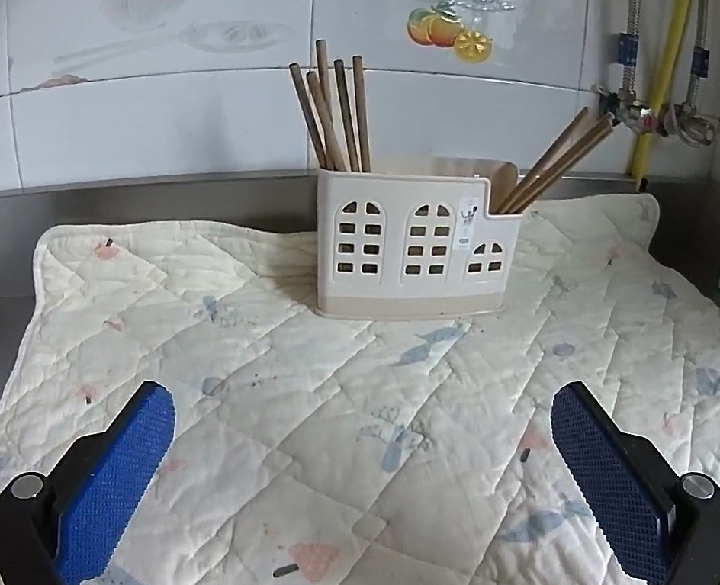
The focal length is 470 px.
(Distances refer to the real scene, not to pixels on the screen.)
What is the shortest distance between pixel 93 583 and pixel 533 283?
510 millimetres

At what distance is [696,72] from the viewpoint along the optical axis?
0.469 metres

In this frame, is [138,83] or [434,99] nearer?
[138,83]

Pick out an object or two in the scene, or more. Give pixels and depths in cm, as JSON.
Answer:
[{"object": "quilted mat", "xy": [358, 446], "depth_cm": 30.8}, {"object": "white utensil caddy", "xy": [418, 253], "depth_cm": 41.9}]

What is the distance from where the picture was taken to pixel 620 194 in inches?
21.65

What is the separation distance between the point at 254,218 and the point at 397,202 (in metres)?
0.163

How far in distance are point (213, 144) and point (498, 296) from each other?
33.0cm

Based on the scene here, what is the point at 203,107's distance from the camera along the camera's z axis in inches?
16.81

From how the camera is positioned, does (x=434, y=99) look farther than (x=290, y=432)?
Yes

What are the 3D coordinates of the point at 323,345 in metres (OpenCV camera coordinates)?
(-0.031, 0.046, 0.408)

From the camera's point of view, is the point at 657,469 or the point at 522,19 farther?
the point at 522,19

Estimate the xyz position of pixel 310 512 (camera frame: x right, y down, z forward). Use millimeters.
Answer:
(-30, 133, 260)

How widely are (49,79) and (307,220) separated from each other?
12.61 inches

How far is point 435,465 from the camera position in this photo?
297 mm

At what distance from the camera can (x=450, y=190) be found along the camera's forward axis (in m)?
0.390

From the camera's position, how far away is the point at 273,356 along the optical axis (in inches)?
15.34

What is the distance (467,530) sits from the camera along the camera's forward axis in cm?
25.2

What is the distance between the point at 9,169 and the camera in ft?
1.316
